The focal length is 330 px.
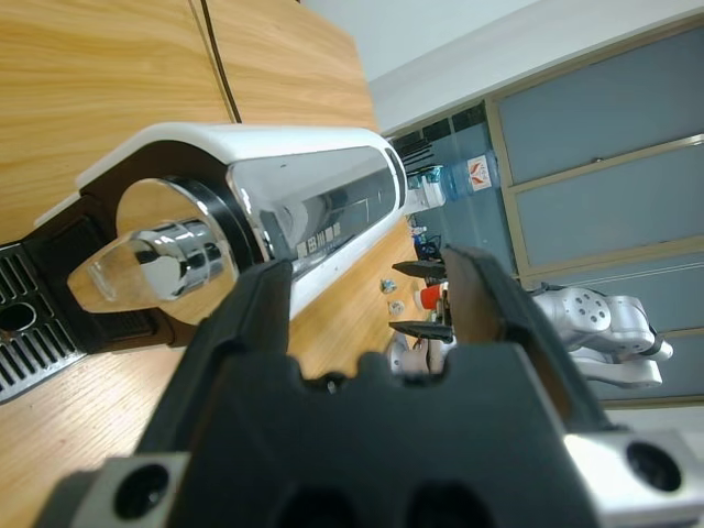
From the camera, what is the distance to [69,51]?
0.259 m

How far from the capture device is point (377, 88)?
2.330 meters

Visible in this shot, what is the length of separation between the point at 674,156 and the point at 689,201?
309 millimetres

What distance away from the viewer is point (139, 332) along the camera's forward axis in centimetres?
18.6

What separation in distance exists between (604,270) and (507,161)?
105.5 centimetres

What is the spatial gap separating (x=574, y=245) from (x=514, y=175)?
0.675 metres

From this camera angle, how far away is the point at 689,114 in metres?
1.898

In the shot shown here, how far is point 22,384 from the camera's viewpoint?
0.613ft

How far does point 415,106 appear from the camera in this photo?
2.305m

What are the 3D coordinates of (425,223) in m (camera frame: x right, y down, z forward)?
(0.542, -0.505, 2.688)

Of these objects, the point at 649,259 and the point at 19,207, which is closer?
the point at 19,207

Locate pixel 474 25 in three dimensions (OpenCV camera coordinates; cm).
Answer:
(71.4, -160.7, 200.5)

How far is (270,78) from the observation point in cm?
50.0

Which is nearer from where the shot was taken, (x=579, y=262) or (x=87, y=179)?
(x=87, y=179)

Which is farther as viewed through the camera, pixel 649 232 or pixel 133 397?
pixel 649 232

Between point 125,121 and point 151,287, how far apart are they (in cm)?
26.4

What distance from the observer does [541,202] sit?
235.1 centimetres
